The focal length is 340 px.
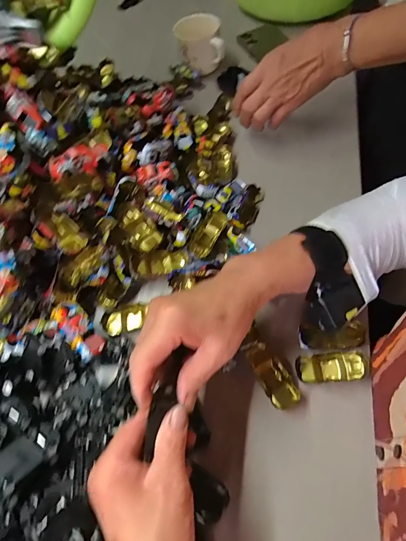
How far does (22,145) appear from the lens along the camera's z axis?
352 mm

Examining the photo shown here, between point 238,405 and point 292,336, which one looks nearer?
point 238,405

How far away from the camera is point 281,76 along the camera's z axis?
1.339 feet

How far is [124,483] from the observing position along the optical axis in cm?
21.9

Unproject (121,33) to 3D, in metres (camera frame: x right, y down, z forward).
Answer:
(-0.185, -0.538, 0.767)

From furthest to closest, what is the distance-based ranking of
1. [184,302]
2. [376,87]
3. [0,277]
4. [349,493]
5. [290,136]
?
1. [290,136]
2. [376,87]
3. [0,277]
4. [349,493]
5. [184,302]

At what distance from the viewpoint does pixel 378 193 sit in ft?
1.135

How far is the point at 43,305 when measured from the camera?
0.375 meters

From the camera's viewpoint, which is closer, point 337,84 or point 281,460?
point 281,460

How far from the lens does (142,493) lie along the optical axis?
21.6cm

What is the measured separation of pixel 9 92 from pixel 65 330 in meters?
0.270

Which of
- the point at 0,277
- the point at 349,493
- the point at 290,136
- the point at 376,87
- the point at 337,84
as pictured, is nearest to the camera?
the point at 349,493

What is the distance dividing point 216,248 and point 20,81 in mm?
282

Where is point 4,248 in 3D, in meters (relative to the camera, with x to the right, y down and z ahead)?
(-0.195, -0.021, 0.330)

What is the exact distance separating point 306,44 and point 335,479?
48.3 centimetres

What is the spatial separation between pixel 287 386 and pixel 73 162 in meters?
0.313

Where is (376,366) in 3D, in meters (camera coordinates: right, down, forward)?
(0.154, 0.084, 0.298)

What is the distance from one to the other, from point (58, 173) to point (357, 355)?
34.9 cm

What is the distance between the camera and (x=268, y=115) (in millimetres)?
443

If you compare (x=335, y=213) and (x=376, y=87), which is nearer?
(x=335, y=213)

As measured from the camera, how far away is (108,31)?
77.3cm

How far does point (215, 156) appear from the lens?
1.564 feet

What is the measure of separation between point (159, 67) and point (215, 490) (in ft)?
2.914
